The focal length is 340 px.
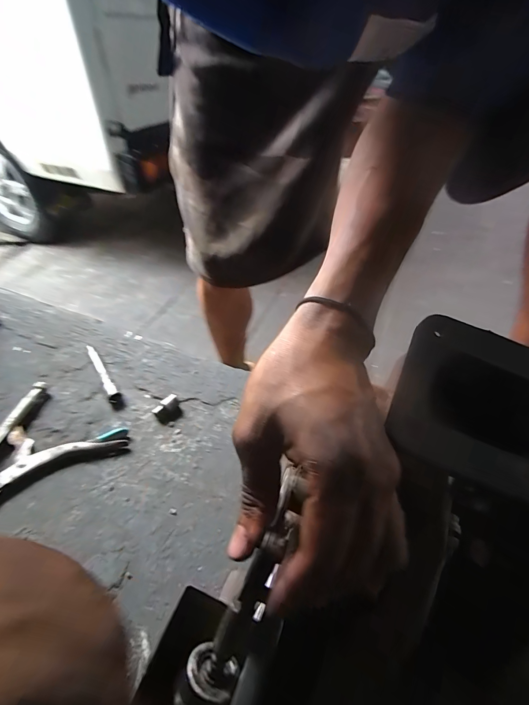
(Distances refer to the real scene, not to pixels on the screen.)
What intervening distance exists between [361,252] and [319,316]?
55mm

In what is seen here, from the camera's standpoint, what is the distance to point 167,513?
0.401 metres

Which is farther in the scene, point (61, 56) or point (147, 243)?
point (147, 243)

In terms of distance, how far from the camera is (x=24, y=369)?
54.3cm

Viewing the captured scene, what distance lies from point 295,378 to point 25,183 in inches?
83.26

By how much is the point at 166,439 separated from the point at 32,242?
183.5cm

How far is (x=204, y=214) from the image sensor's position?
0.528 metres

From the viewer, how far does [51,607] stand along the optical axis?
9.4 cm

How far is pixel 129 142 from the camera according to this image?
1.312 meters

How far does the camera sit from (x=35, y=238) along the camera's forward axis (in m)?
1.858

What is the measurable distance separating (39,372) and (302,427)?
537mm

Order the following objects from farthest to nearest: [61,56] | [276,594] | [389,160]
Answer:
[61,56]
[389,160]
[276,594]

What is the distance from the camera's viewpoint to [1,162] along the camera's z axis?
1.553m

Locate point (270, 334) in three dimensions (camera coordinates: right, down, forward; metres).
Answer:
(0.024, -0.073, 1.400)

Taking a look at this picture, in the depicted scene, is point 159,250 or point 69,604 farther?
point 159,250

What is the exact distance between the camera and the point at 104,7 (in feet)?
3.496

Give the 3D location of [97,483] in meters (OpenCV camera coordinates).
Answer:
(-0.204, 0.160, 0.419)

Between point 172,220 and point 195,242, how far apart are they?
1212mm

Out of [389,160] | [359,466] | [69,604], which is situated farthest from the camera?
[389,160]

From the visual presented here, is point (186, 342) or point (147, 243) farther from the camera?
point (147, 243)

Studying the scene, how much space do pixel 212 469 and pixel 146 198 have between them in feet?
5.305

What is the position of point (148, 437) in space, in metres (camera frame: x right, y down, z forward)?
(-0.159, 0.116, 0.470)

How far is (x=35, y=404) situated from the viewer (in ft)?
1.585
